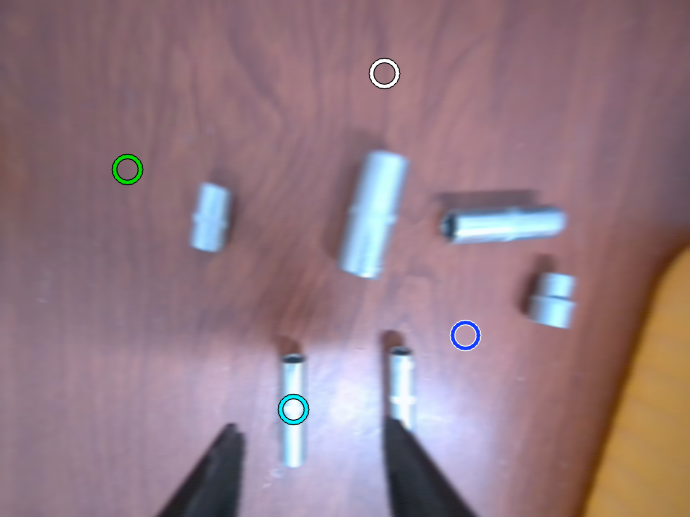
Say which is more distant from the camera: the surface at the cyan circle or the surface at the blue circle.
I think the surface at the blue circle.
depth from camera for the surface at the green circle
11.3 centimetres.
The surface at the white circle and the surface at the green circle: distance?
Around 11.6 centimetres.
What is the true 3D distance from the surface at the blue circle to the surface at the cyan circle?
About 9.0 centimetres apart.
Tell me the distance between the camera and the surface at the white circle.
Close to 13.1 centimetres.
